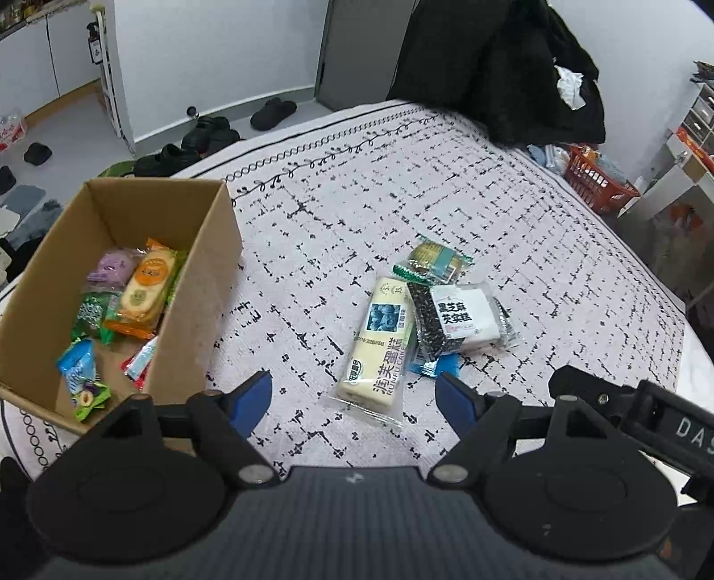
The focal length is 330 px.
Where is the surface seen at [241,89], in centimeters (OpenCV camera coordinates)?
(-49.4, -90.9, 119.2)

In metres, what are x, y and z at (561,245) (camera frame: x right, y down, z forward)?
(0.296, -0.074, 0.404)

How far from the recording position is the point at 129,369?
214mm

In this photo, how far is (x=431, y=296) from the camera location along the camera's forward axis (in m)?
0.26

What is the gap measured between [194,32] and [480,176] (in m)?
1.19

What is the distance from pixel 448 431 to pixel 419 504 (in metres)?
0.21

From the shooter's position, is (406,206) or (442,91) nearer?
(406,206)

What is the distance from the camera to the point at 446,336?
0.804ft

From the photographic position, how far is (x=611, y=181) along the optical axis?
0.44 m

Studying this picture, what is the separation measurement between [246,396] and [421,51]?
64.7 centimetres

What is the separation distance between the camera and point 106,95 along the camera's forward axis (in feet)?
3.37

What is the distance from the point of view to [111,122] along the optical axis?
46.83 inches

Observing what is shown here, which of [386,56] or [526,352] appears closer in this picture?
[526,352]

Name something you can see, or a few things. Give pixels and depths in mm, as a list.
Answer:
- bed [513, 214]: 416 mm
- long yellow cake pack [379, 343]: 261 mm

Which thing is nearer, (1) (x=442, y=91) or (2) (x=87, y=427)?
(2) (x=87, y=427)

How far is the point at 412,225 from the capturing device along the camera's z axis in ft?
1.23

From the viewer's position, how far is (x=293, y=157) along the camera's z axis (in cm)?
41.1

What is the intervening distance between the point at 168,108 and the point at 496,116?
1.20 metres
